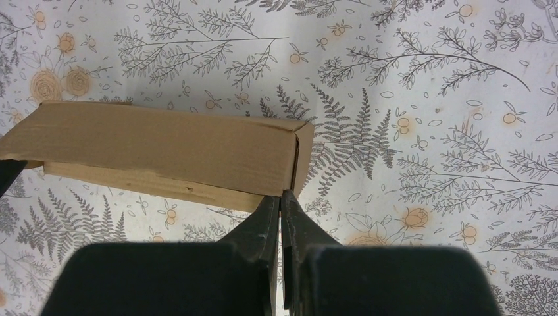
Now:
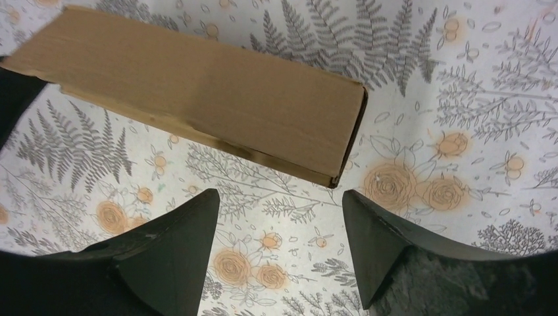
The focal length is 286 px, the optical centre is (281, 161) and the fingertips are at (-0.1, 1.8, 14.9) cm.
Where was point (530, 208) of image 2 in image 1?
[487, 268]
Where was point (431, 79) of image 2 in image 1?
[392, 165]
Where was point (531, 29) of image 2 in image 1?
[466, 125]
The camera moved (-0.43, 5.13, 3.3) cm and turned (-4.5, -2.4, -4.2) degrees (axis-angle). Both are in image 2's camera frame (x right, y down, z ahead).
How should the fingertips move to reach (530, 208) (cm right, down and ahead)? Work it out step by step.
In image 1: (487, 268)
Lens distortion: small
Corrected for the turn = (487, 268) rotated by (4.5, 2.4, 4.2) degrees = (492, 261)
Disparity in y = 261 − 208 = 53 px
Pixels from centre = 261 − 161 = 100 px
Depth = (focal length × move down − pixels from centre × move ahead) / disparity = (286 × 5.13 − 100 × 3.3) / 53 = (1467.18 − 330) / 53 = 1137.18 / 53 = 21.5 cm
Right of the camera ≈ 19.0 cm
Down from the camera ≈ 3.6 cm
Offset = (right, down, depth) − fingertips = (19.0, 3.6, 21.5) − (-0.1, 1.8, 14.9) = (19.1, 1.8, 6.6) cm
Would the fingertips close on that exact spot? no
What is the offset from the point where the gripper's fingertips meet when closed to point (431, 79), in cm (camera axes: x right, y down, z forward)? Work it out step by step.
In image 1: (392, 165)
Lens distortion: small
Corrected for the turn = (392, 165) rotated by (4.5, 2.4, 4.2) degrees = (406, 151)
Disparity in y = 151 − 79 = 72 px
Pixels from centre = 151 − 161 = -10 px
Depth = (focal length × move down − pixels from centre × move ahead) / disparity = (286 × 5.13 − (-10) × 3.3) / 72 = (1467.18 − (-33)) / 72 = 1500.18 / 72 = 20.8 cm
Right of the camera ≈ 11.1 cm
Down from the camera ≈ -6.0 cm
Offset = (right, down, depth) − fingertips = (11.1, -6.0, 20.8) − (-0.1, 1.8, 14.9) = (11.2, -7.8, 5.9) cm
Would the fingertips close on that exact spot? no
